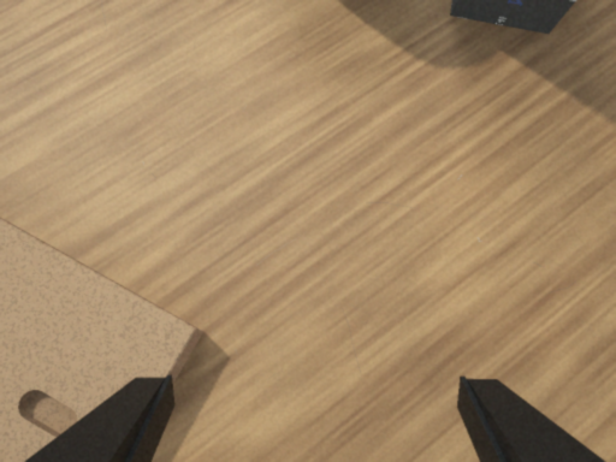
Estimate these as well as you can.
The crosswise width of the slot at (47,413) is 0.9 centimeters.
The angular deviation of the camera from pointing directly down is 15°.
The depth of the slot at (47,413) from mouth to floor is 0.5 centimeters.
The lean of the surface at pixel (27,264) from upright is 90°.
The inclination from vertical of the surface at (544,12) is 0°.
